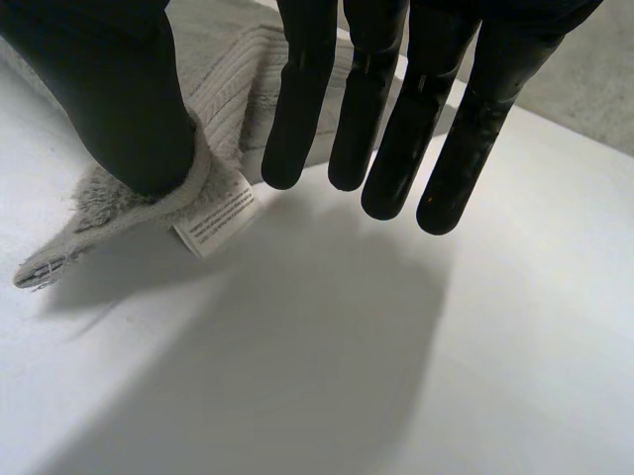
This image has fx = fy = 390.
Operator: How far into the scene is the spot at pixel [576, 130], counting from the camera (cm)? Leave out the unit.
Robot: 55.4
Operator: How distant is the spot at pixel [570, 106] from the spot at pixel [626, 113] (cm)? Leave out the unit.
Robot: 6.8
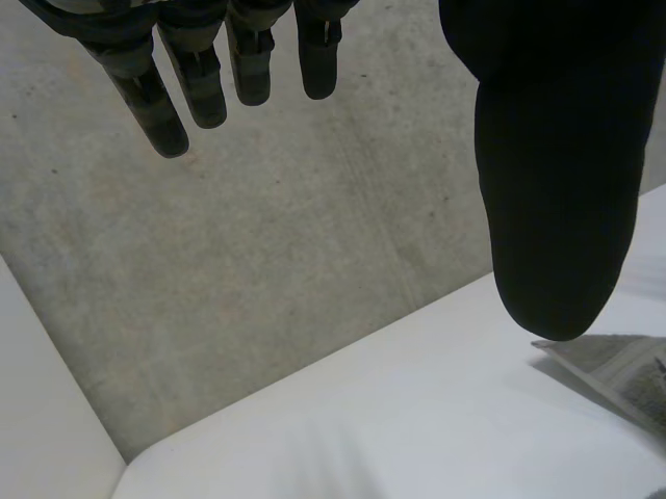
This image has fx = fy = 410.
Operator: How far into the scene is the spot at pixel [259, 211], counting from the camera (cm)? Leave out the unit.
Robot: 69.3
Operator: How distant is the spot at pixel [278, 283] from the spot at pixel [184, 158] (cm)? Leave out the unit.
Robot: 25.7
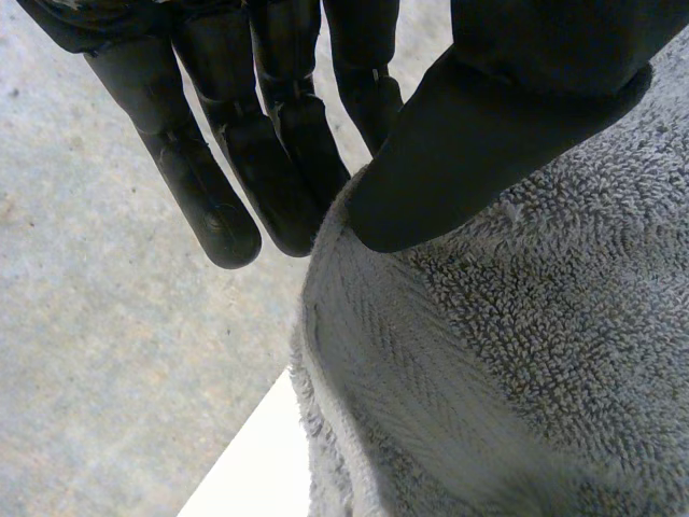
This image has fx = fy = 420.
Operator: How far into the scene is the spot at pixel [68, 425], counting from the camera (cm)? Leave out the unit.
Robot: 52.5
Operator: How distant is the spot at pixel [66, 352] from the spot at pixel [96, 434] (cm)? Leave out the unit.
Robot: 11.2
